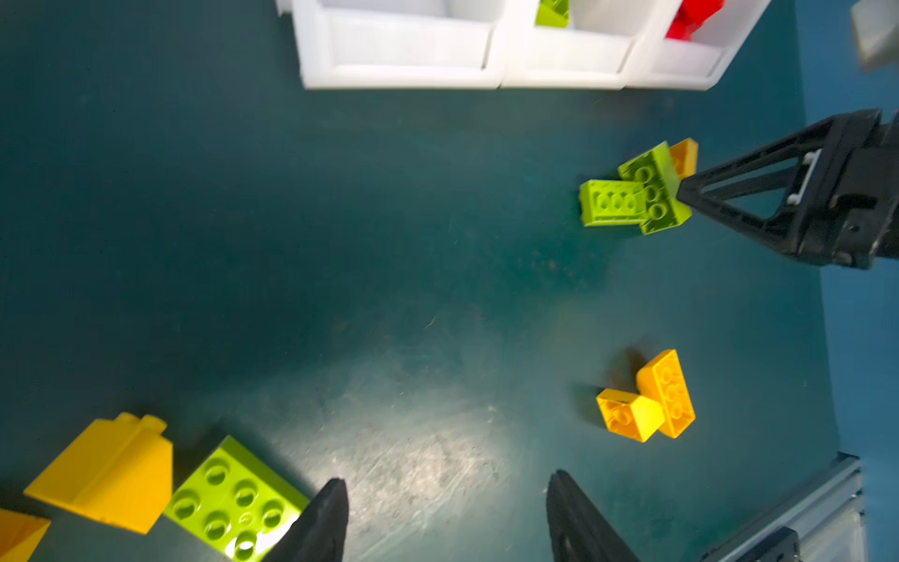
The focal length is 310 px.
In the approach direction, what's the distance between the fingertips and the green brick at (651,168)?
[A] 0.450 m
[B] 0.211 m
[B] 0.211 m
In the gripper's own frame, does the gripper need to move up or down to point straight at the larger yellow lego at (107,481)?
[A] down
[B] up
[A] down
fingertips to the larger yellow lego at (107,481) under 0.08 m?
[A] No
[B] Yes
[A] No
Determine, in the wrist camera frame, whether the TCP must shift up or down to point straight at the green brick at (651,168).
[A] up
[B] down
[A] up
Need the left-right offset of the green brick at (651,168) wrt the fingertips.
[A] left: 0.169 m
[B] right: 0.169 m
[B] right: 0.169 m
